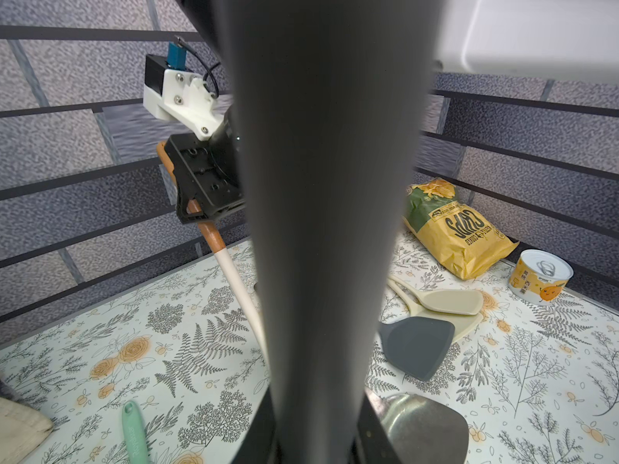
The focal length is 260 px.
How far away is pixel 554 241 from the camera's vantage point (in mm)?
549

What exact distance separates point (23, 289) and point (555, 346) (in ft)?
2.786

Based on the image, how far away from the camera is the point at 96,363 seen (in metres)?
0.383

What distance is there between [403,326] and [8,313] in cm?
63.7

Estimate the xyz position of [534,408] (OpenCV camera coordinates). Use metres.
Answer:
(0.289, 0.213, 0.334)

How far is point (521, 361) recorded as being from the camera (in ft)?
1.265

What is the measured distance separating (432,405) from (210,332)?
0.332m

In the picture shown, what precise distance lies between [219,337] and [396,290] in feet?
1.058

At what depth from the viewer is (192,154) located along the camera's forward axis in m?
0.197

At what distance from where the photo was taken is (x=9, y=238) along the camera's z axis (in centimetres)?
39.0

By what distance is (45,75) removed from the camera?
351mm

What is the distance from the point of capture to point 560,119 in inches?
18.86

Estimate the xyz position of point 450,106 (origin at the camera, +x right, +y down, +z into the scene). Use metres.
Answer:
(0.336, -0.279, 0.616)

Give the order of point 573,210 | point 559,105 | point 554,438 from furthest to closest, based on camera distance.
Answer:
point 573,210, point 559,105, point 554,438

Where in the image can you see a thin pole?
(329, 200)

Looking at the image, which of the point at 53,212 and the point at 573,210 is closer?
the point at 53,212

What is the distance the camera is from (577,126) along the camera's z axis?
1.529 feet

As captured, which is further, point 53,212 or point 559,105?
point 559,105
